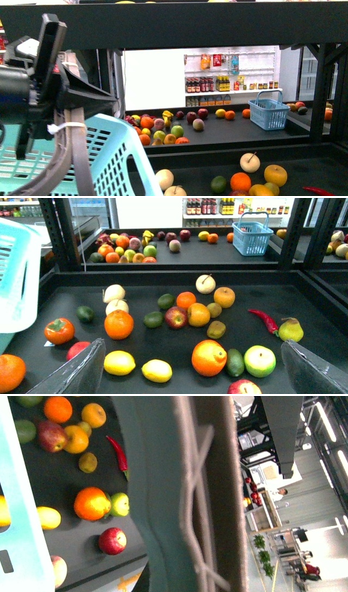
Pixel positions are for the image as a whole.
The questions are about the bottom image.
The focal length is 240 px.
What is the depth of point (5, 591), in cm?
21.7
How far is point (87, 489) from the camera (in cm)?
63.9
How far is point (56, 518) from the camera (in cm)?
52.6
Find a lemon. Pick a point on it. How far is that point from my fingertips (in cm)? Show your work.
Where the fingertips would meet: at (176, 537), depth ≈ 10.2 cm
Lemon: at (48, 517), depth ≈ 51.0 cm
Ahead = object depth - fingertip depth = 51.0 - 10.2 = 40.8 cm
Right of the fingertips ≈ -23.8 cm
Down from the fingertips ≈ 4.4 cm
Distance = √(ahead² + right² + down²) = √(40.8² + (-23.8)² + 4.4²) = 47.4 cm
